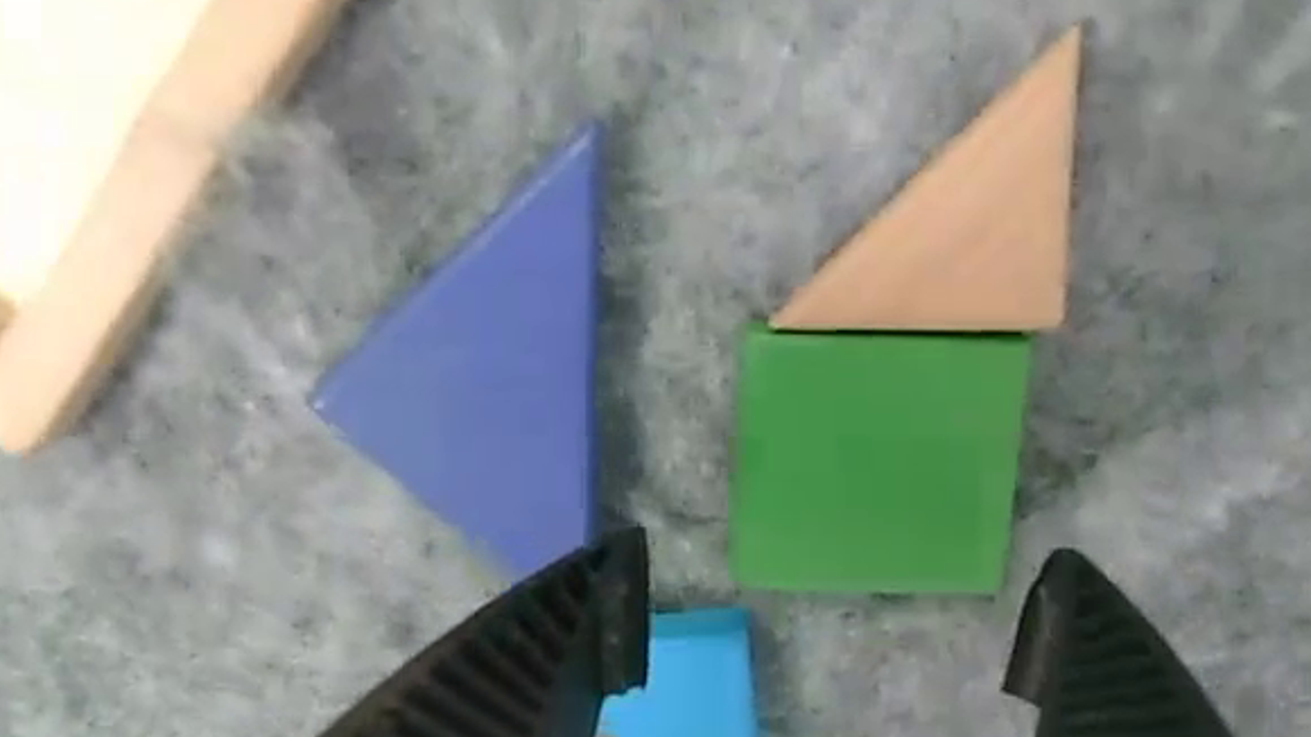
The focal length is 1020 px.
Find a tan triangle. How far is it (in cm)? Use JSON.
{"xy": [975, 222], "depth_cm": 12.1}
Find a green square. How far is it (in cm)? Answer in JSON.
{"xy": [880, 460], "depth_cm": 12.9}
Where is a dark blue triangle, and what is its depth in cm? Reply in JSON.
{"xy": [493, 365], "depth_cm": 12.5}
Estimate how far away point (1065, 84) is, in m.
0.116
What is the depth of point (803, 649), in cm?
14.8
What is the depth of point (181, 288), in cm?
12.9
